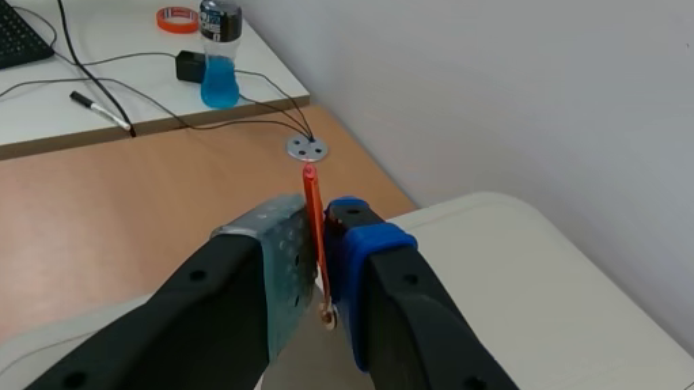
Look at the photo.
In an unaltered print of this photo, which half, right or left, should you tell a friend to check for the blue liquid?

left

With y measured downward from the top of the image, whose center has the lower y number, the small blue bottle at <220, 11> or the blue liquid?

the small blue bottle

If the items were numbered upward starting from the bottom of the picture, which of the blue liquid or the small blue bottle at <220, 11> gets the smaller number?

the blue liquid

